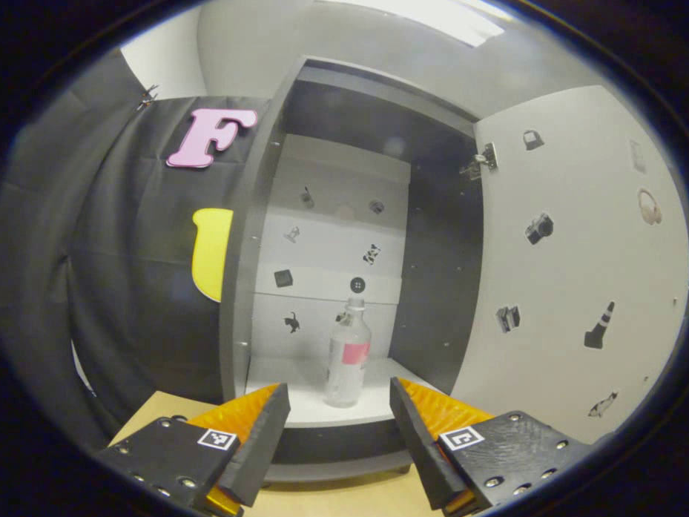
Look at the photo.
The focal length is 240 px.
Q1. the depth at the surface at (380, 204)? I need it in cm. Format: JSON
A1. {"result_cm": 60.1}

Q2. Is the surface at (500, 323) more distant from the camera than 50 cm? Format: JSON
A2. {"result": false}

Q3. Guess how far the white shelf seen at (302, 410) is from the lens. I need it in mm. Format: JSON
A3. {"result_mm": 286}

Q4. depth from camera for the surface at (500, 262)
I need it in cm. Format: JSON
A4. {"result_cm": 31.3}

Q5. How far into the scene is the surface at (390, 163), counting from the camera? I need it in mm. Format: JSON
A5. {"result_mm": 620}

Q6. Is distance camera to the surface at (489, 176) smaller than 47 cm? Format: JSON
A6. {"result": true}

